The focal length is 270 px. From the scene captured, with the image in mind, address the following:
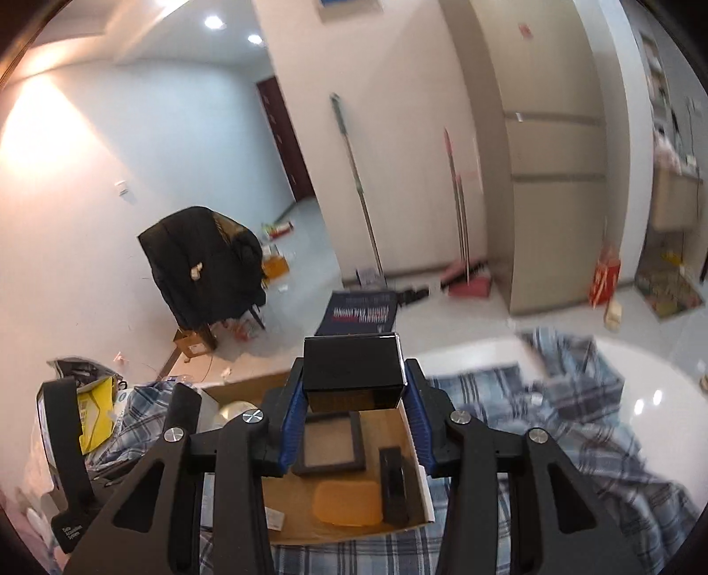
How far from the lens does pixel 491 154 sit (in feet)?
3.31

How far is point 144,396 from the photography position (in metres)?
0.33

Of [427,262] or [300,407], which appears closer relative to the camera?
[300,407]

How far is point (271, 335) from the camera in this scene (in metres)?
1.65

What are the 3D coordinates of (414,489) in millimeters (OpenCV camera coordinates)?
(50, 158, 176)

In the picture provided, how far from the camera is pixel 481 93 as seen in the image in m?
0.83

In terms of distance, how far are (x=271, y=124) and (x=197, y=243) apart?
3341 mm

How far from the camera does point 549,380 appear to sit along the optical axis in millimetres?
218

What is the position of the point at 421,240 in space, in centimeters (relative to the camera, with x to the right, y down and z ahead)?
(41.1, -32.5, 156.4)

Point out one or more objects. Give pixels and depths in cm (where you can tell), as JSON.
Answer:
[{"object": "white table", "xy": [654, 397]}, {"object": "glossy black box", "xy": [354, 367], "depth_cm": 10.3}]

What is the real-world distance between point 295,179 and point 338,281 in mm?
2811

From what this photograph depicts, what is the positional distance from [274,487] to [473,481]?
252 mm

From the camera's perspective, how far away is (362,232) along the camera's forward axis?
1.58 m

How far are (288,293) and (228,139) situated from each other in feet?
6.93

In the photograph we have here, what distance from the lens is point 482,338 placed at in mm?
1187

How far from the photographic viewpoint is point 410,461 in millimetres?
206

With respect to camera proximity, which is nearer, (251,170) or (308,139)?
(308,139)

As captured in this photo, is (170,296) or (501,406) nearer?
(501,406)
